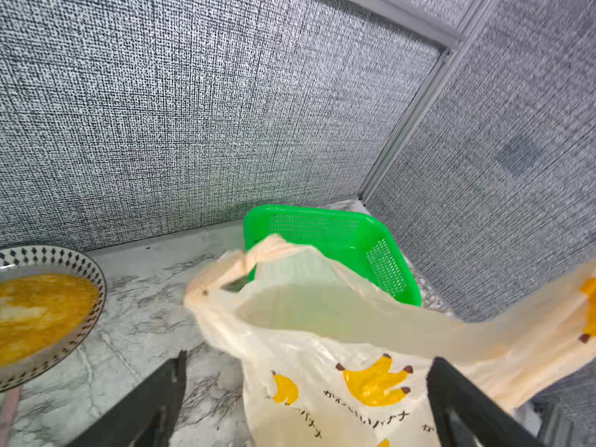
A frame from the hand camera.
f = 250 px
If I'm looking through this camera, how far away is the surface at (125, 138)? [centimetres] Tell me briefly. The surface at (125, 138) is at a depth of 39.8 cm.
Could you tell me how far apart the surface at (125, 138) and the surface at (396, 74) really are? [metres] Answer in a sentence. The direct distance between the surface at (125, 138) and the surface at (396, 74) works out to 0.586 m.
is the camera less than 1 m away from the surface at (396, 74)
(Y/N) Y
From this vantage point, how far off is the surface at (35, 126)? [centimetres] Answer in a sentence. In this image, the depth of the surface at (35, 126) is roughly 33.4 cm.
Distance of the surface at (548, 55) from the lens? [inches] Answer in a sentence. The range from the camera to the surface at (548, 55) is 19.9 in.
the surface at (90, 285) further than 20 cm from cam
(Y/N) Y
